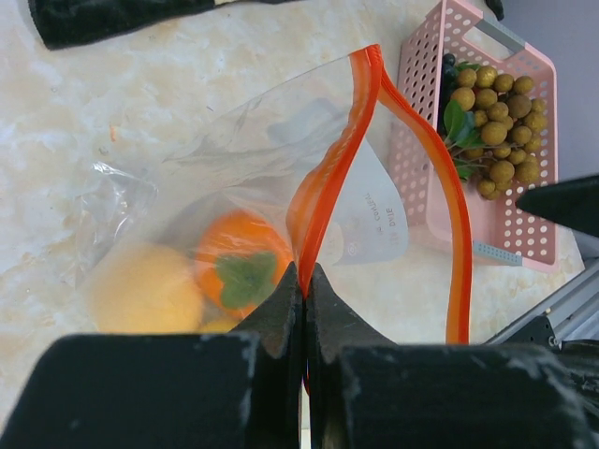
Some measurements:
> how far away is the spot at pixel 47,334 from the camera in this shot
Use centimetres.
~27.3 cm
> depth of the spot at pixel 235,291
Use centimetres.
~25.9 cm
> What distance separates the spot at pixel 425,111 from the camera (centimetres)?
~40.0 cm
